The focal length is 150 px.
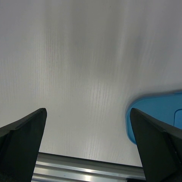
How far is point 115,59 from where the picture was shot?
23.4cm

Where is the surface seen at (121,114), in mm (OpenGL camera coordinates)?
(56, -43, -268)

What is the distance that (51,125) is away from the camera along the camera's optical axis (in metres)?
0.287

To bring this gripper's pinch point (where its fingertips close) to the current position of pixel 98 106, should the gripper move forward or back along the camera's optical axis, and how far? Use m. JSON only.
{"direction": "forward", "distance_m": 0.117}

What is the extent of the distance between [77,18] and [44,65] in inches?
3.57

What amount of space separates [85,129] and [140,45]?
17.6cm

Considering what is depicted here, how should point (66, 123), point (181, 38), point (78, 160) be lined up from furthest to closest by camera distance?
1. point (78, 160)
2. point (66, 123)
3. point (181, 38)

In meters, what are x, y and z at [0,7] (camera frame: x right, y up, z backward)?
(-0.134, 0.124, -0.217)

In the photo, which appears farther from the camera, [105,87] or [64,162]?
[64,162]

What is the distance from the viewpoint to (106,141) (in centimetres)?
29.2

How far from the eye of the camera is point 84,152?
0.306 meters

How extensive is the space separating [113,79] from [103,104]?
4.9 centimetres

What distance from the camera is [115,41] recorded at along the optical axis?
22.4 cm

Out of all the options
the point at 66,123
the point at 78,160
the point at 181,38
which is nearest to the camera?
the point at 181,38

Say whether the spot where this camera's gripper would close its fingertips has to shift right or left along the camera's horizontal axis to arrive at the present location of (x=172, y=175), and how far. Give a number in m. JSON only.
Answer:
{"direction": "right", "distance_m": 0.046}

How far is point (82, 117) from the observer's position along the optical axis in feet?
0.904

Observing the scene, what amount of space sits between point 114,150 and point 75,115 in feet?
0.363

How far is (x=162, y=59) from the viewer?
0.230 metres

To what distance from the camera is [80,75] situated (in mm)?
247

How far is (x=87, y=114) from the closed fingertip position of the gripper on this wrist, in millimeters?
126

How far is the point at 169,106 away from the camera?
0.250 m

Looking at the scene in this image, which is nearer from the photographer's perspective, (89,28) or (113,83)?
(89,28)

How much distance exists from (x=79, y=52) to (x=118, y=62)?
0.207ft

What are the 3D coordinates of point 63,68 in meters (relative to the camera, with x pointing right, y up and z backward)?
(-0.046, 0.038, -0.244)

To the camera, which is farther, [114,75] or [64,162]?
[64,162]

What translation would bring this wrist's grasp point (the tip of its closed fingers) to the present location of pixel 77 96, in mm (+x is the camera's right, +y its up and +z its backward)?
(-21, 11, -112)

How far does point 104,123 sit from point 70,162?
0.408ft
